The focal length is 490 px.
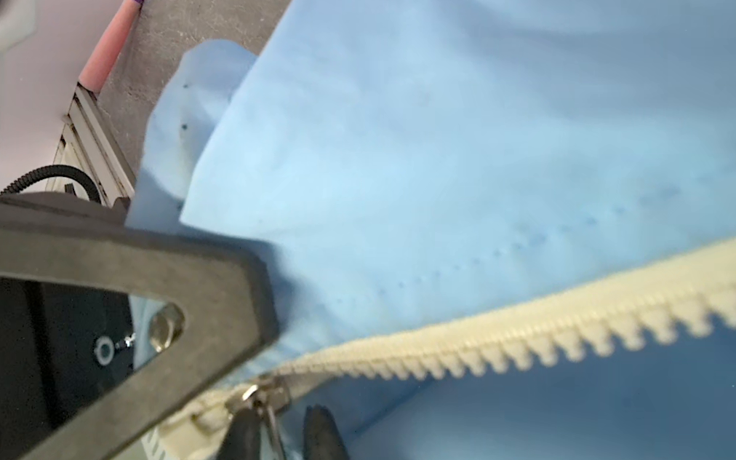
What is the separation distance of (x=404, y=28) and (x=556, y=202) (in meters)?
0.034

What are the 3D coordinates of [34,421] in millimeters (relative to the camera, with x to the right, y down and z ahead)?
(-72, 38, 100)

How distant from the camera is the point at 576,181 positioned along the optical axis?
6.6cm

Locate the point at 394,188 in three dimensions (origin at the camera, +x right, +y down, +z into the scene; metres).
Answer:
(0.003, -0.006, 0.072)

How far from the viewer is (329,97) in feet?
0.251

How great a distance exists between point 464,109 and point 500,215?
0.014 meters

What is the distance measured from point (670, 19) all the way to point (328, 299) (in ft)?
0.206

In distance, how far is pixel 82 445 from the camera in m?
0.085

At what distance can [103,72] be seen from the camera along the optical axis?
0.461m

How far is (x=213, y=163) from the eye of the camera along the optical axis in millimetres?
82

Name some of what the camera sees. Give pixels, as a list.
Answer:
- white toothed zipper (633,319)
- silver slider (259,395)

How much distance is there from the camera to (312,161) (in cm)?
7.5

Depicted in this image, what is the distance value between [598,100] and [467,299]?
31mm

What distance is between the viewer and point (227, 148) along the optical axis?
82 millimetres

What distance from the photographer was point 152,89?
16.96 inches
